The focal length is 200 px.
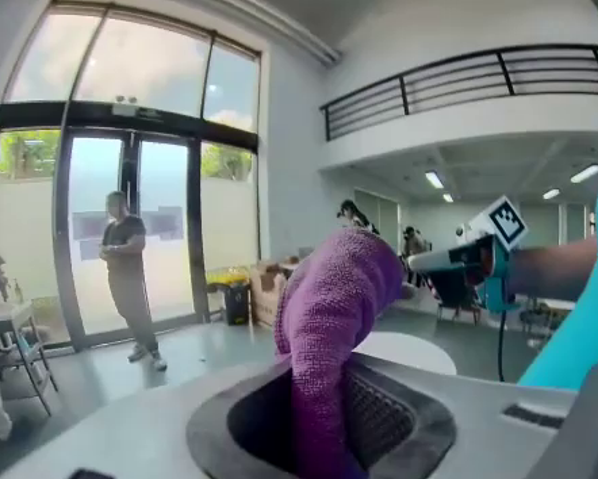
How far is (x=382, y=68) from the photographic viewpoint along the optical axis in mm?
2635

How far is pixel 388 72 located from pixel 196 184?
10.880 ft

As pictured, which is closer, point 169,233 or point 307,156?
point 169,233

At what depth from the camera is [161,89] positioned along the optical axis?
2014 mm

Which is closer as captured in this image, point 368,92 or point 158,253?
point 158,253

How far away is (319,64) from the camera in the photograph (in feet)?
11.29

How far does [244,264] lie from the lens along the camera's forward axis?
2950 millimetres

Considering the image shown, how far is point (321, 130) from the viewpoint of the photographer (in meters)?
3.54

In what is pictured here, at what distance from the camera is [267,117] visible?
110.91 inches

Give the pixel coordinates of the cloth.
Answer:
(330, 317)

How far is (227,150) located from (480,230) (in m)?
3.09

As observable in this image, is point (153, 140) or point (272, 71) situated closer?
point (153, 140)

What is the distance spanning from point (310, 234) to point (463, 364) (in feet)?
9.13

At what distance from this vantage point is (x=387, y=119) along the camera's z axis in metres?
2.67

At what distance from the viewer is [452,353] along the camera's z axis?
149.3cm

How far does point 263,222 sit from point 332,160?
1.60 meters

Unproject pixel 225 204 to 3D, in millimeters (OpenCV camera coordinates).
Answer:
(-1024, -485, 2756)

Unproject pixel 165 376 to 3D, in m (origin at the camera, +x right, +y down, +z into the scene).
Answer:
(-1.141, 1.132, 1.338)
